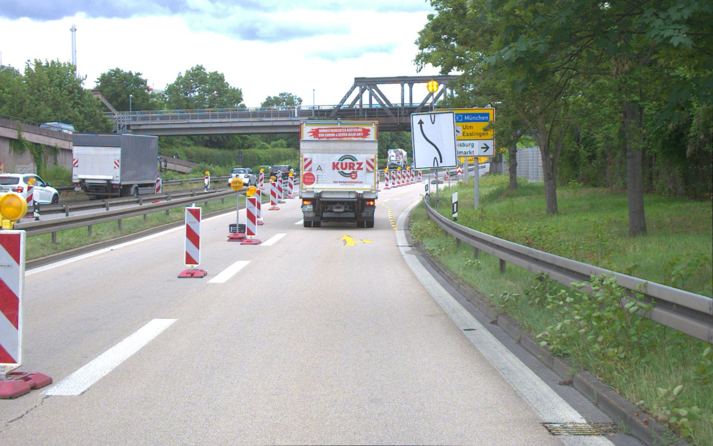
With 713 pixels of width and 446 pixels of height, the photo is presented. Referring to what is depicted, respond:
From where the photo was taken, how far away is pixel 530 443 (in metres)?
8.07

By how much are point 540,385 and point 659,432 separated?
9.24 feet

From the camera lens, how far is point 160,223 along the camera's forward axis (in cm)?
4107

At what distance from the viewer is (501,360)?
1219 cm

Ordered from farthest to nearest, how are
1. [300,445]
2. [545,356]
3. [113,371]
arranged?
[545,356] → [113,371] → [300,445]

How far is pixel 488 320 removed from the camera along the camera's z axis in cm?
1620

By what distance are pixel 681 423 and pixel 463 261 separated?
52.6ft

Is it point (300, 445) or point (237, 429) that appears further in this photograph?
point (237, 429)

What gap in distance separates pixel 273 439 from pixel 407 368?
360 centimetres

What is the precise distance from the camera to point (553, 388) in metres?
10.4

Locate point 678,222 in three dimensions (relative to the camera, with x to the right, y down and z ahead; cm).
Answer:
(806, 10, 3165)

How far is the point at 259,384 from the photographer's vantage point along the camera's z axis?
10549 mm

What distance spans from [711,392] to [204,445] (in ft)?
11.4

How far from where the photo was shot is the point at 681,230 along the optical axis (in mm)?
28151

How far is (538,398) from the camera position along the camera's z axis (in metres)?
9.91

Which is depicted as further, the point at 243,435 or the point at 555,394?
the point at 555,394

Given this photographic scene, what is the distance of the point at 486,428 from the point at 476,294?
424 inches

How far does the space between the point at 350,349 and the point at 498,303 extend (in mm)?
4433

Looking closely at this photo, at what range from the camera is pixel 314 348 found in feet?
42.9

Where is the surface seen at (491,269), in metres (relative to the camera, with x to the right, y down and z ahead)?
(2.27, 0.83, 20.91)

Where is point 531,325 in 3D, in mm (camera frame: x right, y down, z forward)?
(1953, 1170, 14047)

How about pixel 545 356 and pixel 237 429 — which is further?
pixel 545 356

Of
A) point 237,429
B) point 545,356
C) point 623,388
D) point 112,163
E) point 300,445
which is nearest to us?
point 300,445
